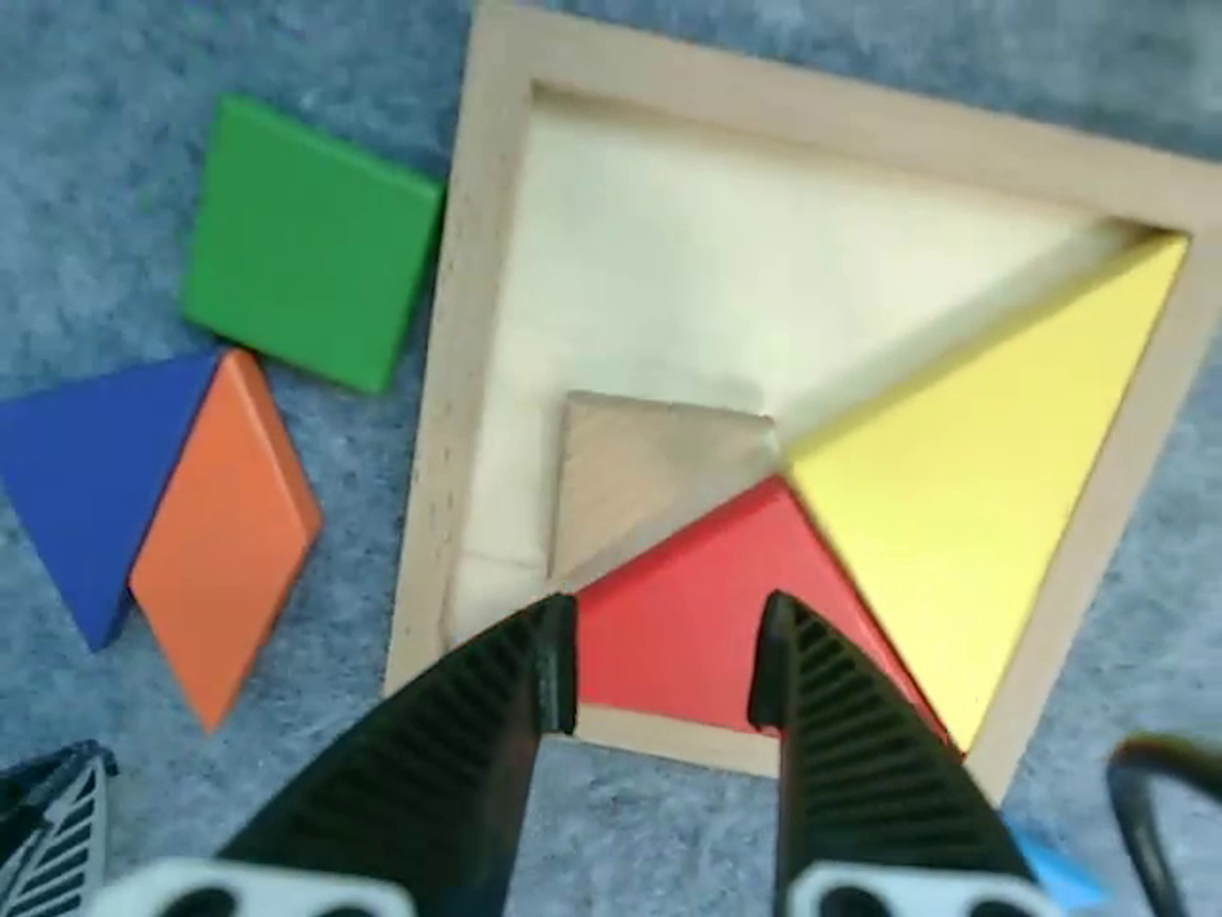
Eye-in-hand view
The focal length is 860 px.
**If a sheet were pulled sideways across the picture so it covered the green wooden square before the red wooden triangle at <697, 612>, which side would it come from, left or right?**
Left

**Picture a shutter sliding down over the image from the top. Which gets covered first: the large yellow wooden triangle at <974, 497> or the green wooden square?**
The green wooden square

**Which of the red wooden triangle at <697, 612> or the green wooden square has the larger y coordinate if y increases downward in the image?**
The red wooden triangle

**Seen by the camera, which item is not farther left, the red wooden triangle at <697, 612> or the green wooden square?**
The red wooden triangle

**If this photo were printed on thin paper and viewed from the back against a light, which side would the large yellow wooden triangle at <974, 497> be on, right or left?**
Left

